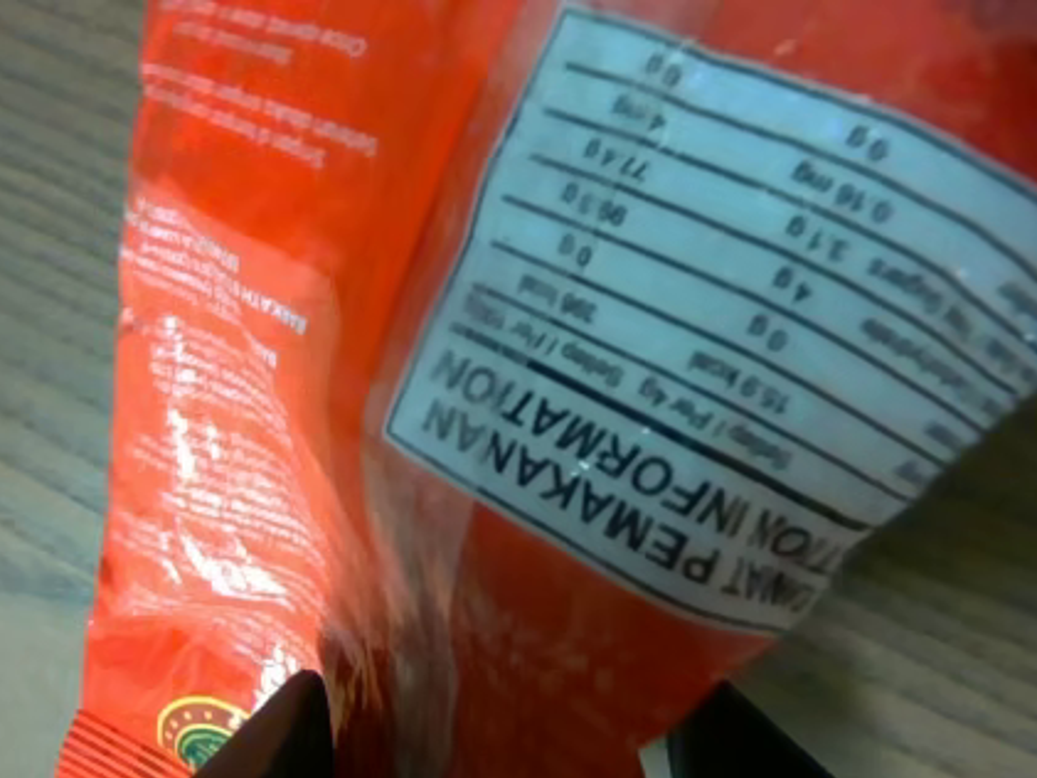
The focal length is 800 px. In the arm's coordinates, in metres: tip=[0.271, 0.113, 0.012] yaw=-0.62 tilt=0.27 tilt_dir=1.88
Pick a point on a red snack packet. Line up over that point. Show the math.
Red snack packet: pixel (604, 274)
Spot straight below the gripper: (478, 733)
Offset right in the image ≈ 0.013 m
Offset up in the image ≈ 0.055 m
Image right, in the arm's axes = (cos(yaw), sin(yaw)) = (cos(-0.62), sin(-0.62)) = (0.814, -0.581)
Image up, in the arm's axes = (-sin(yaw), cos(yaw)) = (0.581, 0.814)
Move = offset right × image right + offset up × image up = 0.013 × (0.814, -0.581) + 0.055 × (0.581, 0.814) = (0.043, 0.037) m
Goal = tip + move = (0.271, 0.113) + (0.043, 0.037) = (0.314, 0.150) m
Length of the move = √(0.043² + 0.037²) = 0.057 m
Lined up already (within 0.02 m)? 0.057 ≥ 0.02, so no
